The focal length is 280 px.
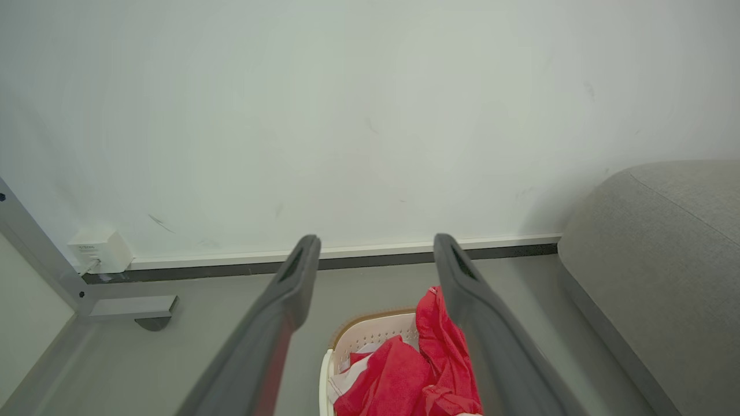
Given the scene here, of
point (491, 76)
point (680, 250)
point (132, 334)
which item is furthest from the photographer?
point (132, 334)

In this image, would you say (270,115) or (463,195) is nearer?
(270,115)

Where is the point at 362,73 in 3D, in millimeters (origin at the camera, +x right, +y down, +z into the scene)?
(-16, -255, 488)

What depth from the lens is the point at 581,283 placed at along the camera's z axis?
56.5cm

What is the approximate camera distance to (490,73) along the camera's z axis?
1.659 feet

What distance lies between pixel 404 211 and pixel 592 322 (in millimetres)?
452

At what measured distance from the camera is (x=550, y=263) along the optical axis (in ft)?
2.50

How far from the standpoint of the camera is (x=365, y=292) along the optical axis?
687 millimetres

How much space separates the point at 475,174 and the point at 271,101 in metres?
0.44

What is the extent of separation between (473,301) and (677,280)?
52.2 cm

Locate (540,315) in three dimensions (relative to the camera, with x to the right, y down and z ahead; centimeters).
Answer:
(38.8, 21.8, 63.7)

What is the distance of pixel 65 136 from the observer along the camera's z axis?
495mm

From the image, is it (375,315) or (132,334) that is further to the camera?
(132,334)

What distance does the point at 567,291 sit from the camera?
0.63 meters

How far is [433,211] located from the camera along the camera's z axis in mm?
679

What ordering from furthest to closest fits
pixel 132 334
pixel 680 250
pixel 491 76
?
pixel 132 334, pixel 491 76, pixel 680 250

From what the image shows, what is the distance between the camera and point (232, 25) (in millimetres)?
429

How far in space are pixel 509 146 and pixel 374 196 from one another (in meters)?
0.30

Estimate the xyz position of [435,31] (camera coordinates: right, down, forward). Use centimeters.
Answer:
(10.6, -31.3, 46.0)

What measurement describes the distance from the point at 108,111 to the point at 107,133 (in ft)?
0.14

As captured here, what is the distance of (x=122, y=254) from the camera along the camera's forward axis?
0.63 m

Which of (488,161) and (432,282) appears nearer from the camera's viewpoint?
(488,161)

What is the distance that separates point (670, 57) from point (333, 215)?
2.455 feet
